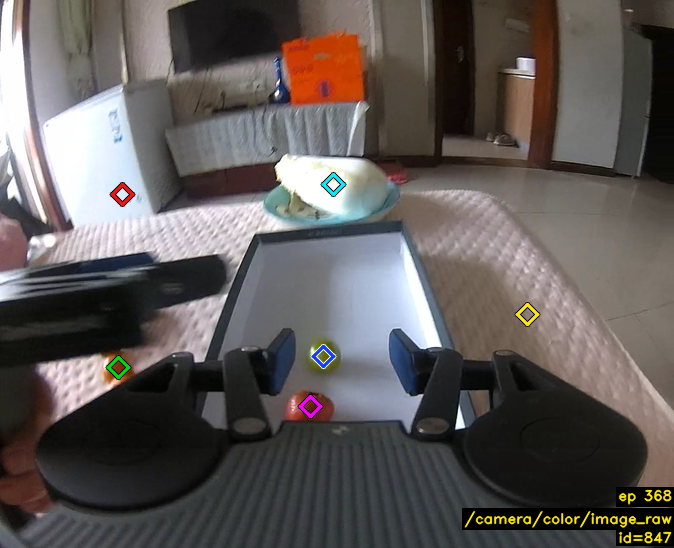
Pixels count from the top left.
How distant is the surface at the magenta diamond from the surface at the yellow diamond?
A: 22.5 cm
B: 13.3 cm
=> A: 22.5 cm
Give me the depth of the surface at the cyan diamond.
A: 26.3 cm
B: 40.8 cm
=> B: 40.8 cm
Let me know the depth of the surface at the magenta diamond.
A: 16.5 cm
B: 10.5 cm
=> A: 16.5 cm
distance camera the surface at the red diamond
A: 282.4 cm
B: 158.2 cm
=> B: 158.2 cm
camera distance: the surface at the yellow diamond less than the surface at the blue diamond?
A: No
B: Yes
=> A: No
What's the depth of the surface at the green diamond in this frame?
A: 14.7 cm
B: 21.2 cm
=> B: 21.2 cm
